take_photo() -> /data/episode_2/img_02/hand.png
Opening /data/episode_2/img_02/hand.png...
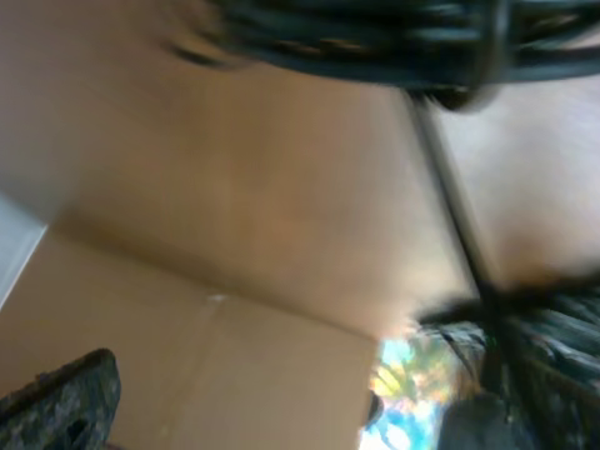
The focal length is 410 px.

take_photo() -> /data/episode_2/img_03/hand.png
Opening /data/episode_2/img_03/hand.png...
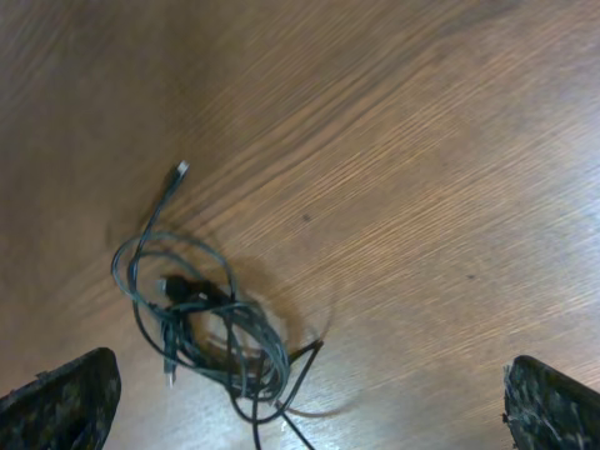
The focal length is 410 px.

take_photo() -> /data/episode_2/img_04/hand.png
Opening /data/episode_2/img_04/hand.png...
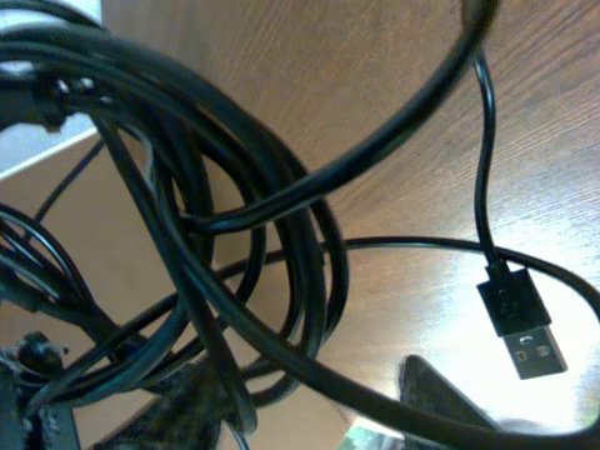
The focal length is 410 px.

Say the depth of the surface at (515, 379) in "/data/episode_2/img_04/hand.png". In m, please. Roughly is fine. 0.38
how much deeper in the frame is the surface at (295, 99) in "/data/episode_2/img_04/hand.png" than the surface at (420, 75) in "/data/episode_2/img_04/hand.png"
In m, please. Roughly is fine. 0.11
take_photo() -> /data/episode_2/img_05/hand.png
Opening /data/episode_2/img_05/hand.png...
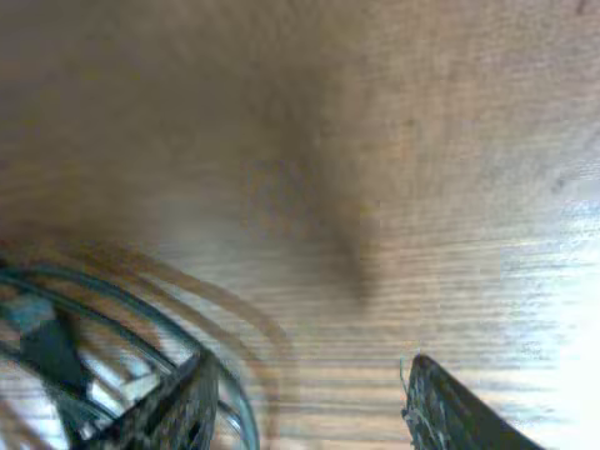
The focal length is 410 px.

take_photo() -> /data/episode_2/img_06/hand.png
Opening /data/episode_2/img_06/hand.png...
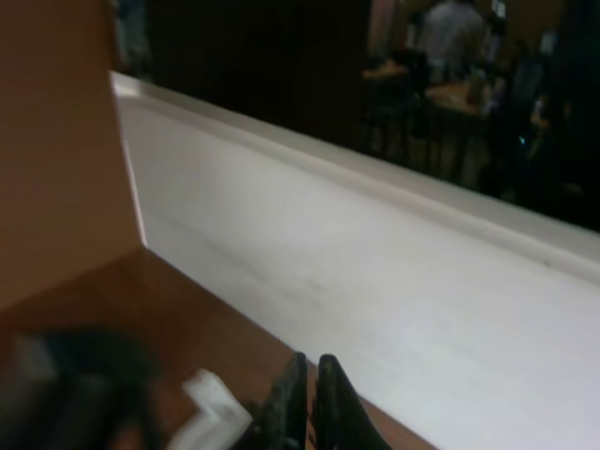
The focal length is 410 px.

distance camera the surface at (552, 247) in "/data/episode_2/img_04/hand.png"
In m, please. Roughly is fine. 0.27
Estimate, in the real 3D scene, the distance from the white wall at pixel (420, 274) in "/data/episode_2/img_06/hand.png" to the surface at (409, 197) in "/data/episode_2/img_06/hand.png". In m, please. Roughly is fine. 0.10
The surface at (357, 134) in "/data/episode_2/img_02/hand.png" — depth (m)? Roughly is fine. 0.24
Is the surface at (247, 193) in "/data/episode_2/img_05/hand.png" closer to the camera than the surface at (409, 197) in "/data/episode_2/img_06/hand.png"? Yes.
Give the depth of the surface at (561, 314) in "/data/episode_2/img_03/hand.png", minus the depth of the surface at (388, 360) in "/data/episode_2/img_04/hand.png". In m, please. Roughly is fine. -0.29
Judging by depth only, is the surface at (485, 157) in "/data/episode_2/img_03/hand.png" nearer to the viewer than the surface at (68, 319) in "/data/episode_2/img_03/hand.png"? Yes.
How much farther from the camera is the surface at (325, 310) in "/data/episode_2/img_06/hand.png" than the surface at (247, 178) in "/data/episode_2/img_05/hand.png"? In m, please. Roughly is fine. 0.54
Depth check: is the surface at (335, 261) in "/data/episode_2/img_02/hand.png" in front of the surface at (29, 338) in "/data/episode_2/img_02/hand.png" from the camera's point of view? Yes.
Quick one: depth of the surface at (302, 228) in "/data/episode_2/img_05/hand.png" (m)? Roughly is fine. 0.11
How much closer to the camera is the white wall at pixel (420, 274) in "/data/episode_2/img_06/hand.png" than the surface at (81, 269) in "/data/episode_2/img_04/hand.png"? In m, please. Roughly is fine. 0.24
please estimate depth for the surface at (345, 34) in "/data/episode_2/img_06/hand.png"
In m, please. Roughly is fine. 1.34
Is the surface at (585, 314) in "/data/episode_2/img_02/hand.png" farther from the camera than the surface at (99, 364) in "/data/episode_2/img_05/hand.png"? Yes.
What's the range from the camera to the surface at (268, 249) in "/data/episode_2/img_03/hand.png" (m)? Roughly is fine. 0.31
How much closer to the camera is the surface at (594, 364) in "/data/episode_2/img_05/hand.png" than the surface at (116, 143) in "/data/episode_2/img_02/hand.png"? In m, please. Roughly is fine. 0.26
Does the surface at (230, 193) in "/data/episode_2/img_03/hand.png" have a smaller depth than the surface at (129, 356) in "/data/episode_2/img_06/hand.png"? No.
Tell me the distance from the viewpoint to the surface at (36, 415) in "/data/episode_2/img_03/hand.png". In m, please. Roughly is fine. 0.07
